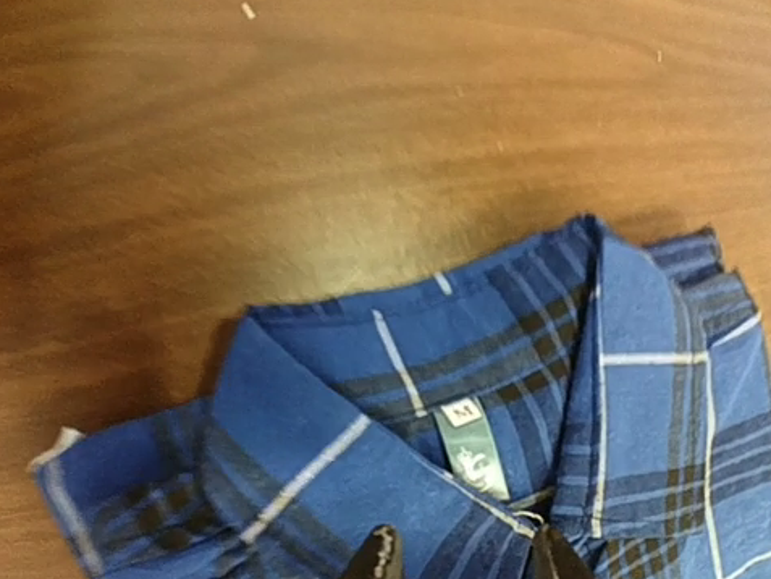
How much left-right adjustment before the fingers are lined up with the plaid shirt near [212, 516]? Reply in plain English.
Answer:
My estimate is 0.071 meters to the left.
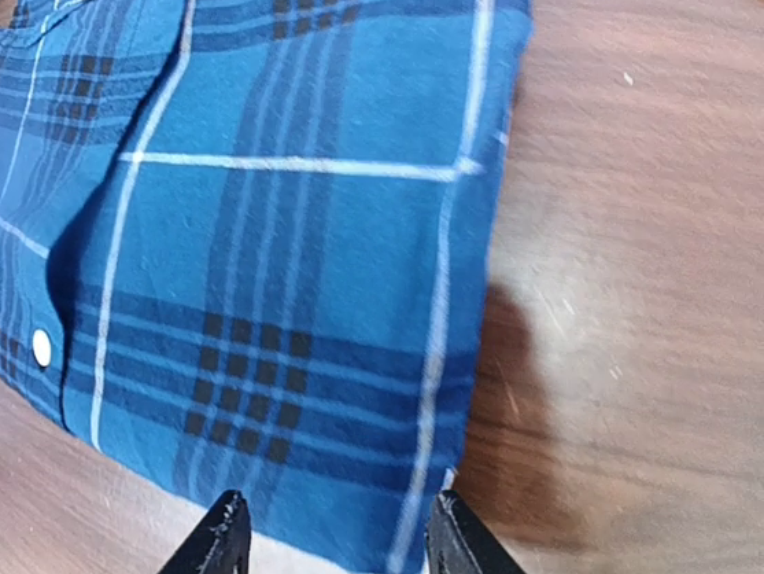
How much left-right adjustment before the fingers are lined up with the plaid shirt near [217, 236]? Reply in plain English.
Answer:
My estimate is 0.034 meters to the left.
